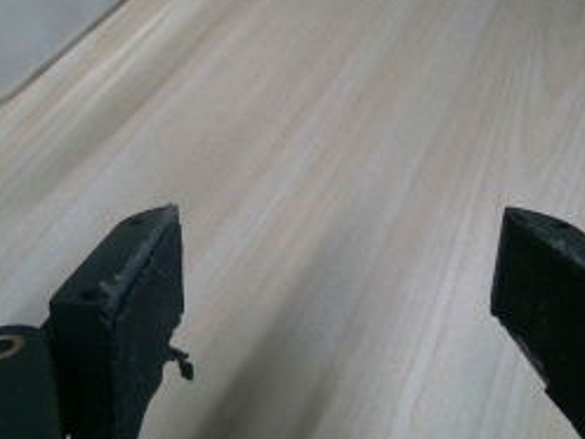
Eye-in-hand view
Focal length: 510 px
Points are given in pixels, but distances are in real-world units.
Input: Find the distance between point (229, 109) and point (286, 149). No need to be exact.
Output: 2 centimetres
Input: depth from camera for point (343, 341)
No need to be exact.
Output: 14 centimetres
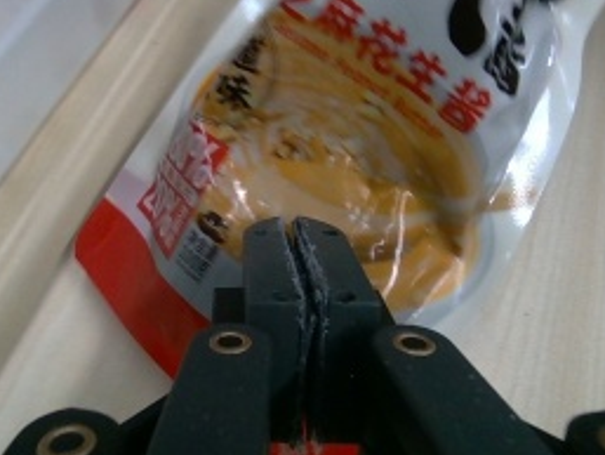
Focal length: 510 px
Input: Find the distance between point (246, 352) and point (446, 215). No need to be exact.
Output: 9 centimetres
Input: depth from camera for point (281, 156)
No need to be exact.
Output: 11 centimetres
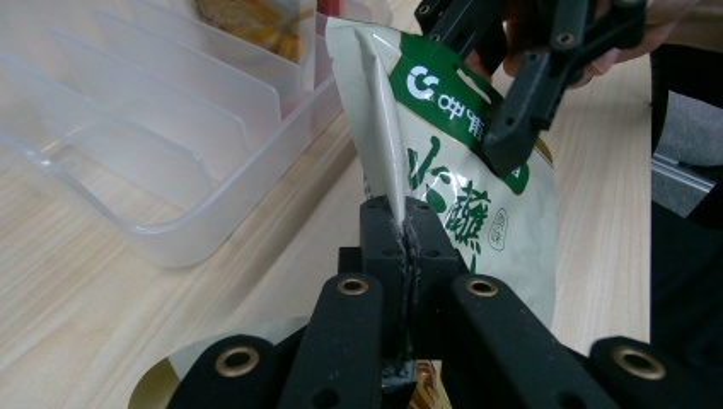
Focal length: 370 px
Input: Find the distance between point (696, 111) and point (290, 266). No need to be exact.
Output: 187 centimetres
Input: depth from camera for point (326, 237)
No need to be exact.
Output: 21 centimetres
